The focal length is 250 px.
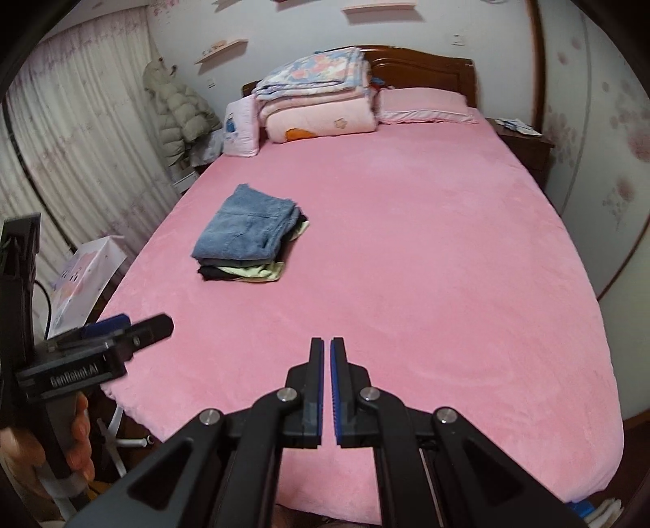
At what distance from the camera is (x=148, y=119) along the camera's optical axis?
1385 millimetres

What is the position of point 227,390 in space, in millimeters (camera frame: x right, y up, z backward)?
(-206, -231, -449)

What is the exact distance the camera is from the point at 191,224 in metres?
0.93

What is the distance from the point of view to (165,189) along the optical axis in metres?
1.83

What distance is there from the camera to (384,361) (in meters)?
0.43

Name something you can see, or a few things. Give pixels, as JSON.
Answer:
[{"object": "nightstand", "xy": [524, 142]}, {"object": "white box", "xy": [85, 272]}]

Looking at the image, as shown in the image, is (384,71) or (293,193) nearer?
(293,193)

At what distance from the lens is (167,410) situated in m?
0.43

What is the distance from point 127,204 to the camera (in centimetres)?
146.3

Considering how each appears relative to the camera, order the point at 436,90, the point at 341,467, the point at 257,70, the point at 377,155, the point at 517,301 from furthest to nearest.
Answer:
1. the point at 257,70
2. the point at 436,90
3. the point at 377,155
4. the point at 517,301
5. the point at 341,467

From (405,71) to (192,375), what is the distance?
1.99m

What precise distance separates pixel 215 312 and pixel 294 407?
58.8 cm

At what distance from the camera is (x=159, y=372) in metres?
0.50

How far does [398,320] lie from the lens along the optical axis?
0.48m

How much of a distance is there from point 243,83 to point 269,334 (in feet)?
7.36

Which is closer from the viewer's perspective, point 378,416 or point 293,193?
point 378,416

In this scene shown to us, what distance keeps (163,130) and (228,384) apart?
6.313ft

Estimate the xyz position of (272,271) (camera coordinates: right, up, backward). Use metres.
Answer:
(-0.137, 0.019, -0.614)
